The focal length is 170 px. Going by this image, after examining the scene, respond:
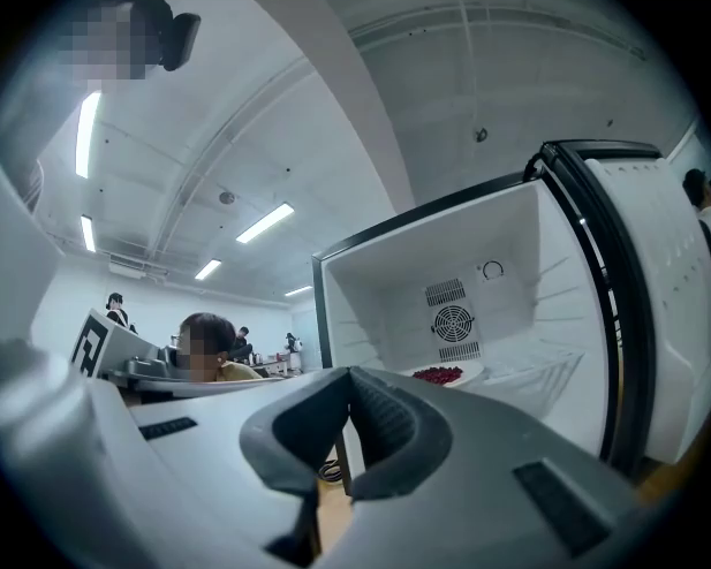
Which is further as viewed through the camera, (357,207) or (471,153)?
(357,207)

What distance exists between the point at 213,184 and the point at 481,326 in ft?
11.285

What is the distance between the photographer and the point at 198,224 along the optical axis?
2.625 meters

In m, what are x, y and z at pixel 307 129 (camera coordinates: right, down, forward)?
(-0.601, -1.976, 1.736)

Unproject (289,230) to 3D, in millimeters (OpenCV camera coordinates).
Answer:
(-1388, -1141, 3466)

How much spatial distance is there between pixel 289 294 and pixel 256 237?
2.656 metres

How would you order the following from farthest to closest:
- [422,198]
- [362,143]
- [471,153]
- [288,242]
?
[288,242] → [422,198] → [471,153] → [362,143]

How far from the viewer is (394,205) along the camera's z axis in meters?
1.499

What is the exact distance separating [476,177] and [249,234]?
397.9 centimetres

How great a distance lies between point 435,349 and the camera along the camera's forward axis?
14.25 inches

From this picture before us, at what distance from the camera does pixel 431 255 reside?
0.322 m

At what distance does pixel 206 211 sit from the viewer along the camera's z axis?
244.0 centimetres

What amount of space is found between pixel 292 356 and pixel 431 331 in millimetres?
5566

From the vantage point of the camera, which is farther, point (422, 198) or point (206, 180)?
point (422, 198)

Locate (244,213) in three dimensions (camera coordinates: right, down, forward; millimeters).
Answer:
(-2052, -1327, 2779)

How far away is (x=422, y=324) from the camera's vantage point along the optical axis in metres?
0.388

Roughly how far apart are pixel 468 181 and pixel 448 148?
0.894 m

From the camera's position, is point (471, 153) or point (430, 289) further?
point (471, 153)

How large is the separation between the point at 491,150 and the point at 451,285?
3.279m

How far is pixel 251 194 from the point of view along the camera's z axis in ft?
8.022

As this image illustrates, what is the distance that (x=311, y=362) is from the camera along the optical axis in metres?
5.008

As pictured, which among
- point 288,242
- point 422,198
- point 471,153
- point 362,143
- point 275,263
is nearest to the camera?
point 362,143

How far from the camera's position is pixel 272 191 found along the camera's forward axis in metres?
2.522
